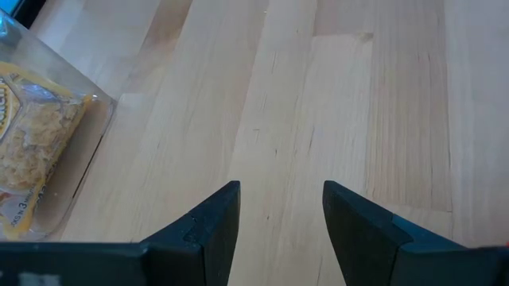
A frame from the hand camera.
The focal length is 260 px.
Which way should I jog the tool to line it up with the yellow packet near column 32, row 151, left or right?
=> Left.
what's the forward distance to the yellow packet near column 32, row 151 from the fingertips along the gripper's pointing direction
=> 10 centimetres.
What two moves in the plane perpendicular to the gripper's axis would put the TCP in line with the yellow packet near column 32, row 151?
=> 20 centimetres to the left; 2 centimetres down.
